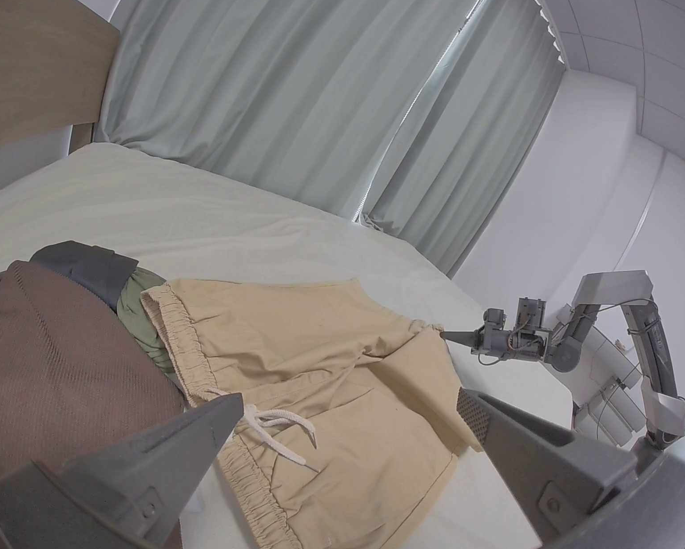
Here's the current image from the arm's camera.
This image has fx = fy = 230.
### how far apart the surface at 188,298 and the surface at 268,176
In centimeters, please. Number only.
102.2

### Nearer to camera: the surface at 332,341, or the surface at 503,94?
surface at 332,341

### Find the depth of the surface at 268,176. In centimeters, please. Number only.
108.9

